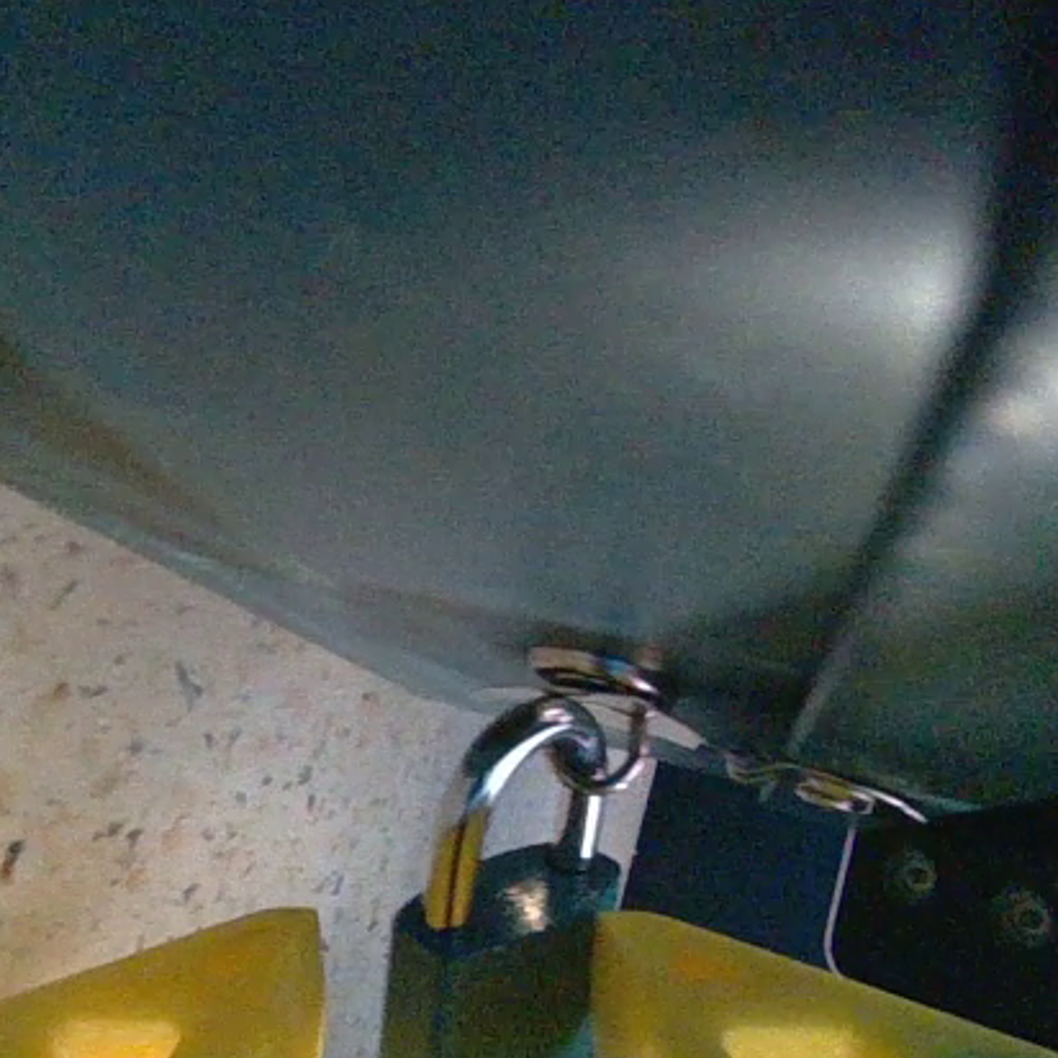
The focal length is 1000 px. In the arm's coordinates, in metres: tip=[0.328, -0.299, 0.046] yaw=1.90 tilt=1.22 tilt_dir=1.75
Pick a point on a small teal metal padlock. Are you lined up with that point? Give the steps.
Small teal metal padlock: at (484, 1002)
Where the gripper would land if it went straight down: (455, 959)
Error right in the image: about -0.001 m
Error up in the image: about -0.004 m
Image right, in the arm's axes = (cos(yaw), sin(yaw)) = (cos(1.90), sin(1.90)) = (-0.323, 0.946)
Image up, in the arm's axes = (-sin(yaw), cos(yaw)) = (-0.946, -0.323)
Move = error right * image right + error up * image up = -0.001 * (-0.323, 0.946) + (-0.004) * (-0.946, -0.323) = (0.004, 0.000) m
Target = tip + move = (0.328, -0.299) + (0.004, 0.000) = (0.332, -0.299) m
Length of the move = sqrt(0.004^2 + 0.000^2) = 0.004 m
Lined up (within 0.02 m)? 0.004 < 0.02, so yes
